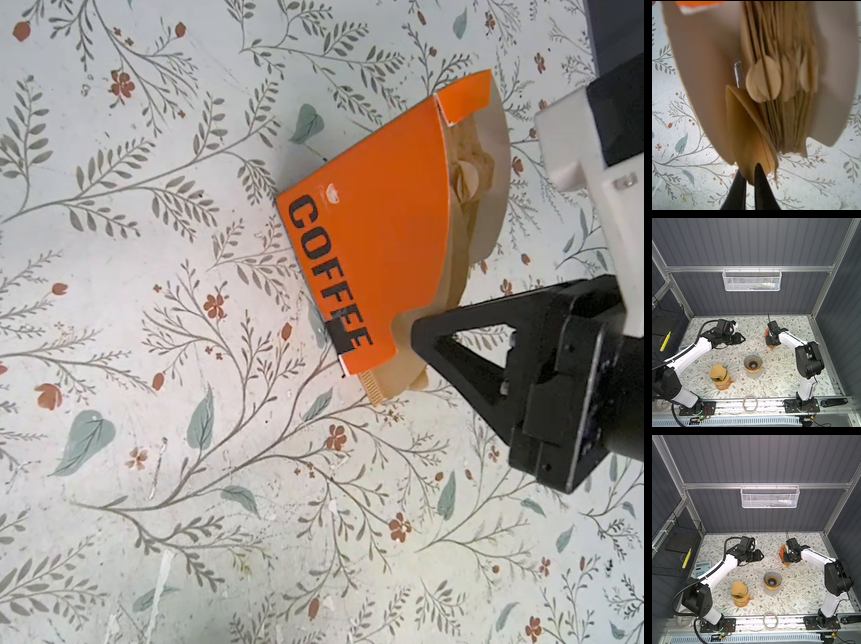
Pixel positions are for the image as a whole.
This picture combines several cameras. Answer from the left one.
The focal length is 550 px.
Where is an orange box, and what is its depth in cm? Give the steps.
Position in the image: (373, 241)
Opposite edges: (310, 290), (507, 203)
Size in pixels = √((507 - 310)² + (290 - 203)²) = 215 px
True size ≈ 11.5 cm
Distance from the camera = focal length × true size / size in pixels = 550 × 11.5 / 215 = 29.4 cm
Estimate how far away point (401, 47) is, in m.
0.397
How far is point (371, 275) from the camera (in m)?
0.296
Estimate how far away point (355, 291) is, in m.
0.310
